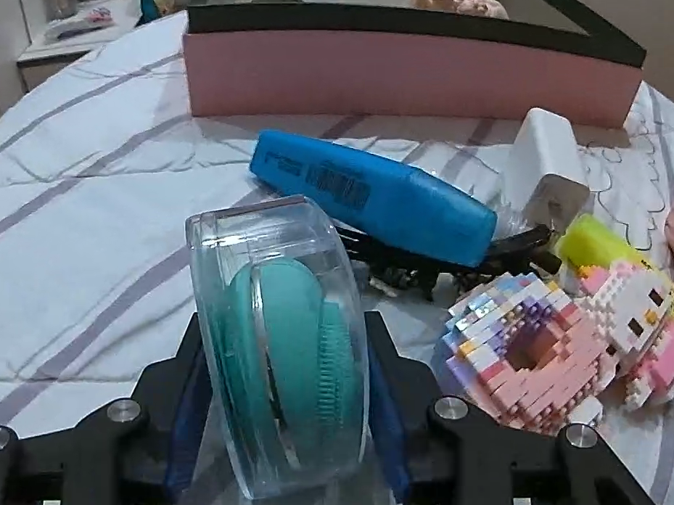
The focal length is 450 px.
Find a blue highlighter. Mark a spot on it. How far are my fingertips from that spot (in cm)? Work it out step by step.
Where the fingertips would meet: pixel (280, 326), depth: about 13.1 cm
Blue highlighter: pixel (383, 198), depth: about 13.8 cm
Forward = object depth - fingertip depth = 13.8 - 13.1 = 0.7 cm
Right of the fingertips: about 3.2 cm
Down from the fingertips: about -3.8 cm
Total distance = sqrt(forward^2 + right^2 + down^2) = sqrt(0.7^2 + 3.2^2 + (-3.8)^2) = 5.0 cm
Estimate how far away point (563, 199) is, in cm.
14.5
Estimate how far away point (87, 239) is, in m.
0.156
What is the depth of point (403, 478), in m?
0.065
